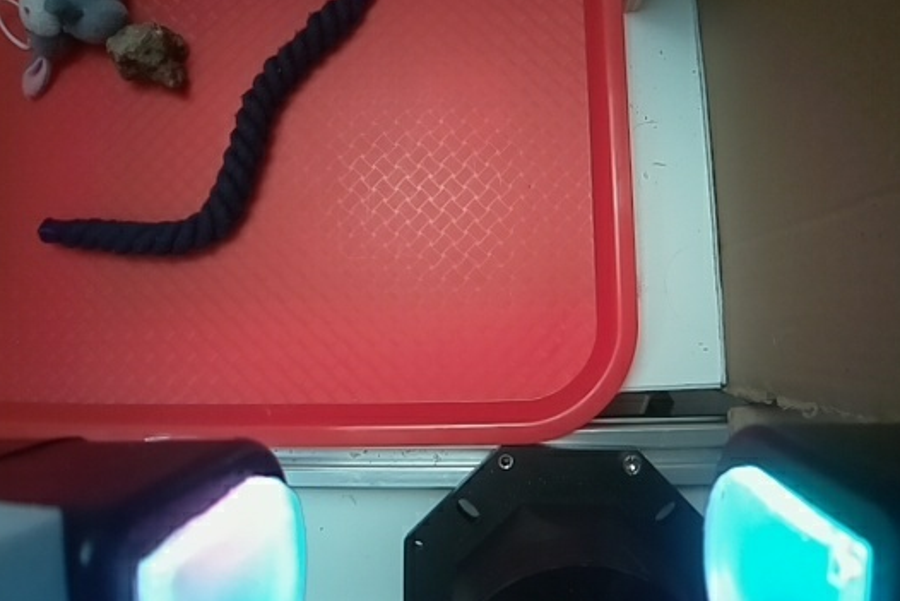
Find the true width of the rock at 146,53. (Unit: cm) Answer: 3.8 centimetres
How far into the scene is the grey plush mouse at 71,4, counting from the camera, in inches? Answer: 10.9 inches
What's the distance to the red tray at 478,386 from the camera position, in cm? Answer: 28.1 centimetres
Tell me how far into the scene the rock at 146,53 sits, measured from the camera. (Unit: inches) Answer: 10.9 inches
